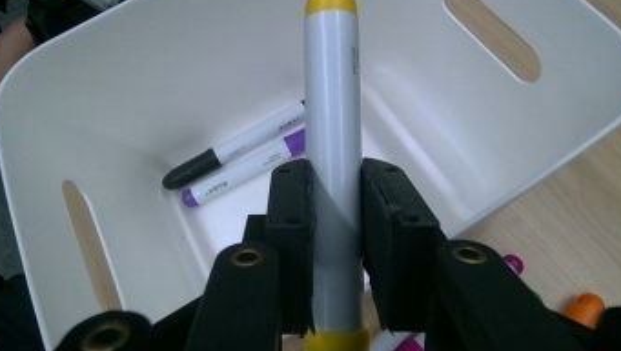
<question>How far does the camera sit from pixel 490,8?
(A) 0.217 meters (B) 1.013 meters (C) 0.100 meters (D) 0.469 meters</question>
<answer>A</answer>
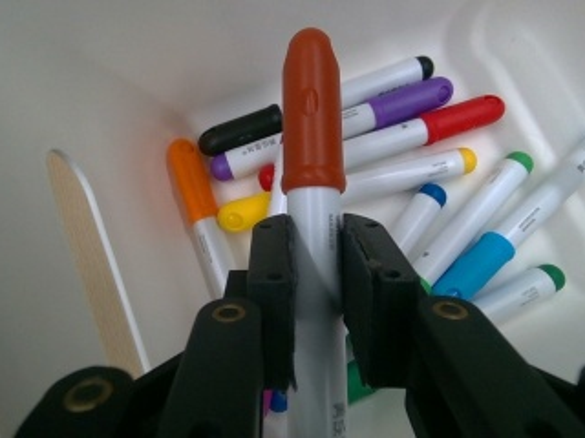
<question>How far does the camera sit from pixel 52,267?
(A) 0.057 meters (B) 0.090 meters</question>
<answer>B</answer>
